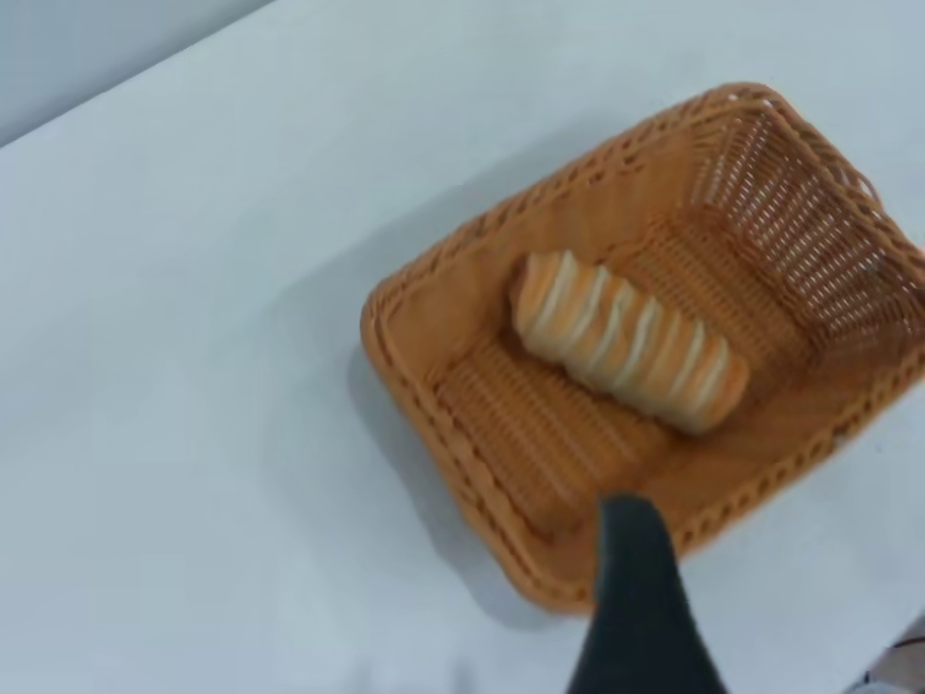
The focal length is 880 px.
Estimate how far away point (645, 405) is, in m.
0.48
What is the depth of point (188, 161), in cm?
53.8
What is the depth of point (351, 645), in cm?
43.4
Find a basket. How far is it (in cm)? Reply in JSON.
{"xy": [724, 206], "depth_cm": 54.2}
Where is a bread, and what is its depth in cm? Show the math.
Location: (625, 343)
Endpoints: (514, 283), (737, 403)
Apparent span = sqrt((737 - 514)^2 + (403 - 283)^2) = 253 px
True span: about 13.4 cm
Distance from the camera = focal length * true span / apparent span = 880 * 13.4 / 253 = 46.6 cm
